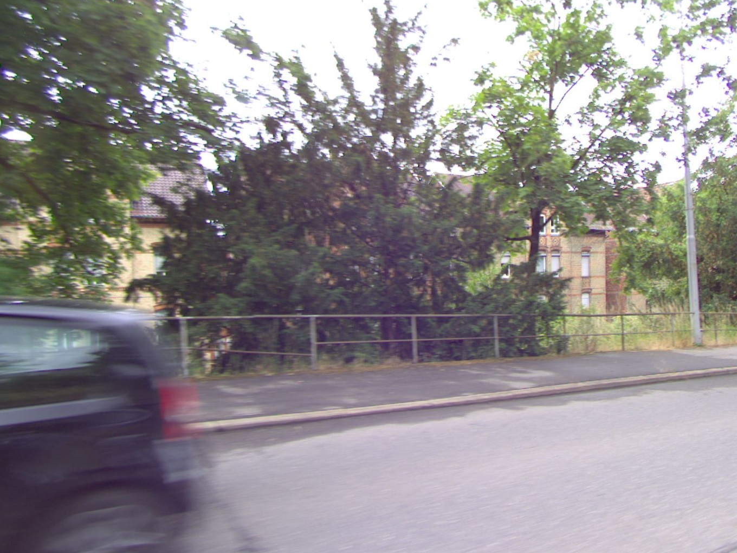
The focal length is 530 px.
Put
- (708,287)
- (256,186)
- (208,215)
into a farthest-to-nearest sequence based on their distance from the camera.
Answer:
(708,287) → (256,186) → (208,215)

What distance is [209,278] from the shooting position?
1010 cm

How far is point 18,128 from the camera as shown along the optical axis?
38.2 feet

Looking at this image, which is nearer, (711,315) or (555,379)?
(555,379)

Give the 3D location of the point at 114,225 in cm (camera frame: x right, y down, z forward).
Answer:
(-619, -118, 1348)

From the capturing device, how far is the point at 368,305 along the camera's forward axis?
35.2 ft

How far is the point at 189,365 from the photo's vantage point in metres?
3.53

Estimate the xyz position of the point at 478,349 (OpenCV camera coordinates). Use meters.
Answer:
(2.33, 1.47, 11.06)

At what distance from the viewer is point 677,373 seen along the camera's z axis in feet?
32.3

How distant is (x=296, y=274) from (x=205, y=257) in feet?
5.97

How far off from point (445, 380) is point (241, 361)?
545 centimetres

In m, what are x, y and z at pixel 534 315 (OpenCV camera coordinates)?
(3.71, 0.84, 11.72)

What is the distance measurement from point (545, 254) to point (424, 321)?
1233 inches

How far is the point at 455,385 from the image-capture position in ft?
26.2

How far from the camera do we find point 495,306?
37.8 feet

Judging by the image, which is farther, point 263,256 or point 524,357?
point 524,357

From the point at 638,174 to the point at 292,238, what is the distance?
8.08 meters

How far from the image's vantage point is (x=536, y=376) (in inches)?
345

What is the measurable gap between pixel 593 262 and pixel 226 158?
3955 cm

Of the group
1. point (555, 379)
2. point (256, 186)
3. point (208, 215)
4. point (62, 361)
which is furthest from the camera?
point (256, 186)

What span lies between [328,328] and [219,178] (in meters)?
3.91

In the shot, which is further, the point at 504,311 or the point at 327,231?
the point at 504,311

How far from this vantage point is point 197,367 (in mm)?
3527
